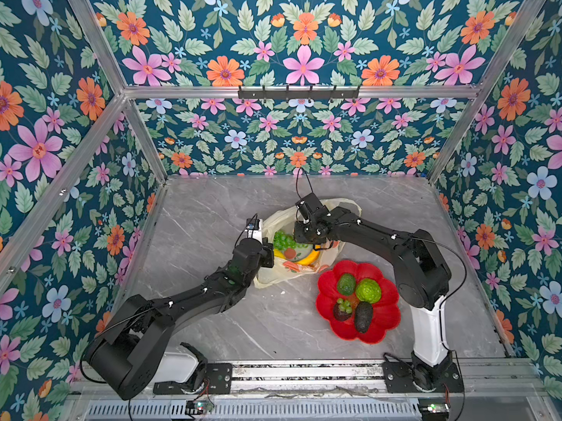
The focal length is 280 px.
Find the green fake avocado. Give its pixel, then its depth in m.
(346, 283), 0.875 m
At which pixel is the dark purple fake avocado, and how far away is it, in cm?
(363, 310), 82.8 cm
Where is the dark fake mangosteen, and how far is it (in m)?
(342, 309), 0.820 m
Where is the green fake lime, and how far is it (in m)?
(368, 289), 0.847 m
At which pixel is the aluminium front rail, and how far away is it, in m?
(484, 378), 0.769 m
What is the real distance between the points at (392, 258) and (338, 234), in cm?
17.5
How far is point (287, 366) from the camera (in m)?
0.786
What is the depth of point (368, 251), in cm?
63.7
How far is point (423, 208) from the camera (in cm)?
113.2
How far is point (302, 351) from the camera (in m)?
0.804
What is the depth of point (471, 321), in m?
0.859
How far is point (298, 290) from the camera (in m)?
0.917
